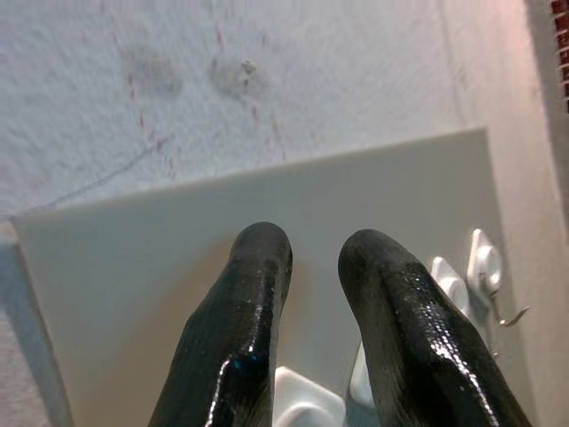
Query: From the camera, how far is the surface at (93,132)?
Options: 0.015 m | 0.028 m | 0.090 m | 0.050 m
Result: 0.090 m
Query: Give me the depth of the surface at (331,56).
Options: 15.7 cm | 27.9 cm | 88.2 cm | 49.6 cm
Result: 15.7 cm
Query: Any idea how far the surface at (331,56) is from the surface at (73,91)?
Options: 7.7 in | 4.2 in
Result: 4.2 in
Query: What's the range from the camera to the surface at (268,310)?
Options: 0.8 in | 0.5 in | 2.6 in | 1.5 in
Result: 2.6 in
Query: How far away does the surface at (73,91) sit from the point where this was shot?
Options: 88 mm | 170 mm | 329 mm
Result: 88 mm
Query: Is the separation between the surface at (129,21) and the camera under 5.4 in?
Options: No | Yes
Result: Yes
